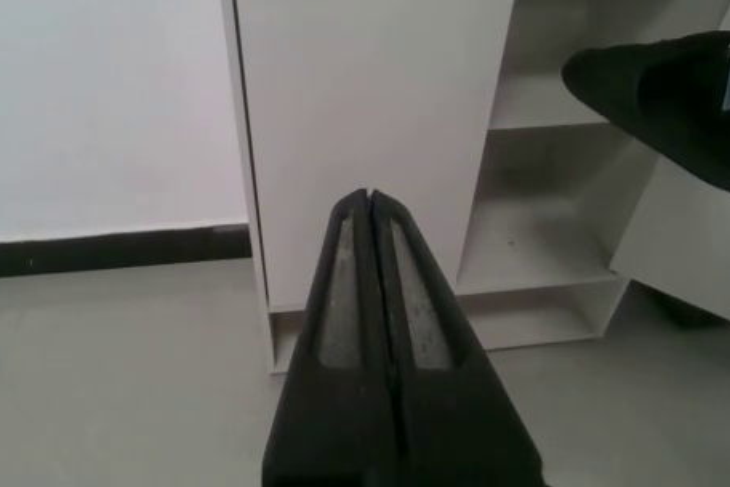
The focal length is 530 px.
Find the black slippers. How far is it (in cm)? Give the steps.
Pixel: (697, 88)
Edge pixels: (699, 34), (723, 190)
Size in pixels = sqrt((723 - 699)^2 + (190 - 34)^2) = 158 px
Real size: about 9.3 cm
Distance = focal length * real size / size in pixels = 530 * 9.3 / 158 = 31.2 cm
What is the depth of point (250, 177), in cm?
43.9
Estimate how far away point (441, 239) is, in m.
0.53
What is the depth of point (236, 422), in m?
0.59
